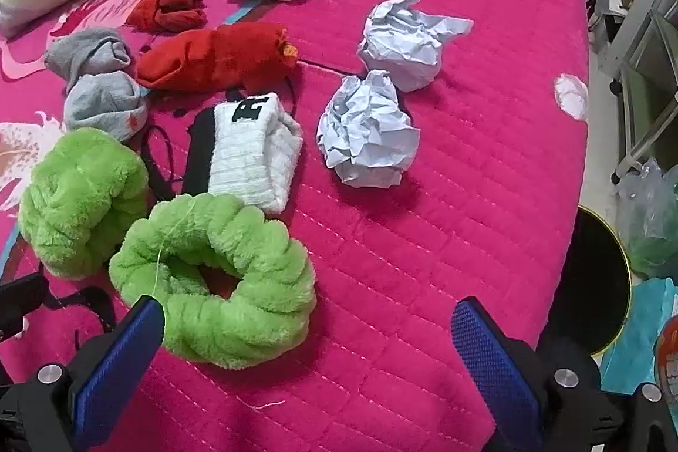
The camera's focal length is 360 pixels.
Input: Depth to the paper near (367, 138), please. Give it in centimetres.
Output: Roughly 16.3 centimetres.
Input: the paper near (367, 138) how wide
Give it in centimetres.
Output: Somewhere near 4.6 centimetres.
